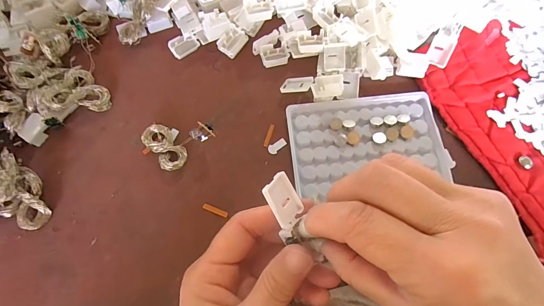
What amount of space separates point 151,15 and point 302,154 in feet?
0.665

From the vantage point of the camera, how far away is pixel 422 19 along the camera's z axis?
0.297 meters

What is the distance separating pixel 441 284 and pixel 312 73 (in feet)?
0.725

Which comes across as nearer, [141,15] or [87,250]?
[87,250]

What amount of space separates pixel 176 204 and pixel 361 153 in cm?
16.4

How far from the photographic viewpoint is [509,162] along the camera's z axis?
265mm

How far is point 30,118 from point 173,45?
0.144 meters

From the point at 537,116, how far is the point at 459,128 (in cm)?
6.8

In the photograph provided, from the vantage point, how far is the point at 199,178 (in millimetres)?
274

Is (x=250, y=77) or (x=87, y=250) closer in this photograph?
(x=87, y=250)

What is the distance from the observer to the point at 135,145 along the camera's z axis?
284 millimetres

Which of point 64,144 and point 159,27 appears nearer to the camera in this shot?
point 64,144

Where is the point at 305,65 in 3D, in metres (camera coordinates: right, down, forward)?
(0.032, -0.084, 0.302)

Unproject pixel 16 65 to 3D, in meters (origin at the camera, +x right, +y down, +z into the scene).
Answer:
(-0.224, -0.077, 0.277)

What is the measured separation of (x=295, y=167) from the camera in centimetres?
27.0

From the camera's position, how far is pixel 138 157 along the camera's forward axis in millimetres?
280

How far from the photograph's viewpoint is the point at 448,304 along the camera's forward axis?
0.115 m

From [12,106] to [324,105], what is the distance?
0.885ft

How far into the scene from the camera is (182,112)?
0.294 meters

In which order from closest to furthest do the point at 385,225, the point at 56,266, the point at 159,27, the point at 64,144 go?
the point at 385,225 < the point at 56,266 < the point at 64,144 < the point at 159,27

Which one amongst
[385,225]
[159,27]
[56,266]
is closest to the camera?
[385,225]

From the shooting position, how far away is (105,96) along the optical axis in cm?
29.4

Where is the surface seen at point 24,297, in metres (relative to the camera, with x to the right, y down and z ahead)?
(-0.193, 0.113, 0.246)
